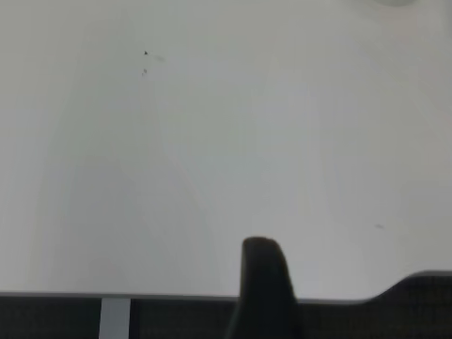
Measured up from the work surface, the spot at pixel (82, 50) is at 0mm.
